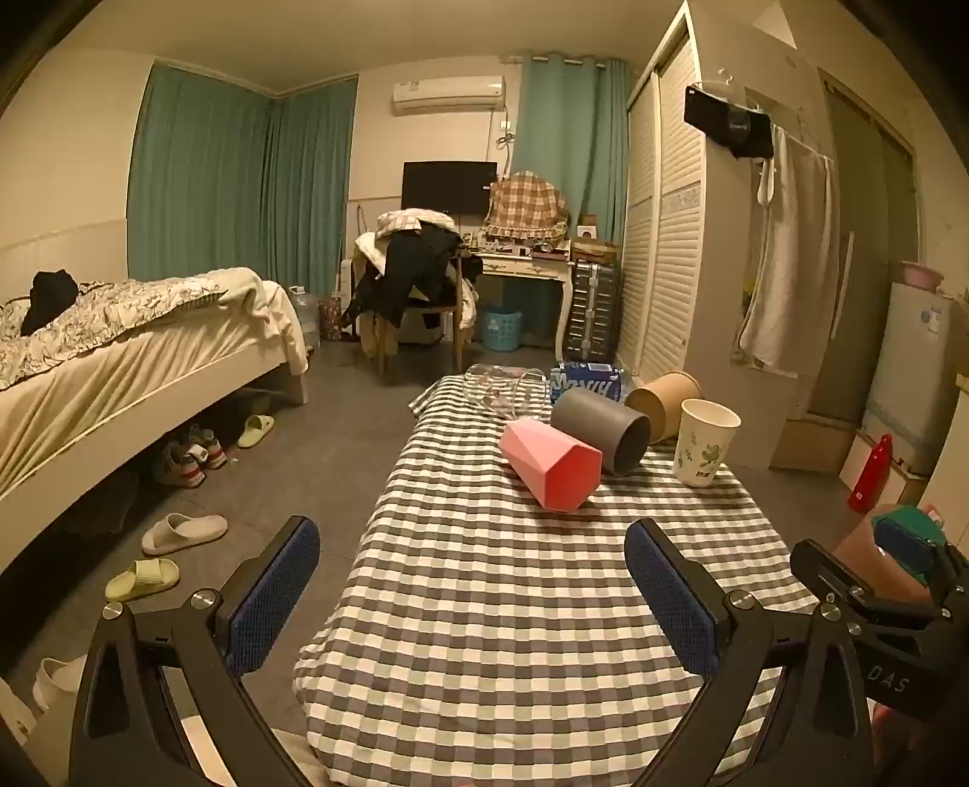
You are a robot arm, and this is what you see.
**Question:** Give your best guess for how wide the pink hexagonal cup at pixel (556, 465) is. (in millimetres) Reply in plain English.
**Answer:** The pink hexagonal cup at pixel (556, 465) measures 58 mm across.

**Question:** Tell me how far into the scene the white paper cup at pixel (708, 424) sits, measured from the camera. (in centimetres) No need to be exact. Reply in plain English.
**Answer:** The camera sees the white paper cup at pixel (708, 424) at a depth of 32 cm.

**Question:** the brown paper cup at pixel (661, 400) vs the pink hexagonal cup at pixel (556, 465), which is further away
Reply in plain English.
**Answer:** From the camera's viewpoint, the farther of the brown paper cup at pixel (661, 400) and the pink hexagonal cup at pixel (556, 465) is the brown paper cup.

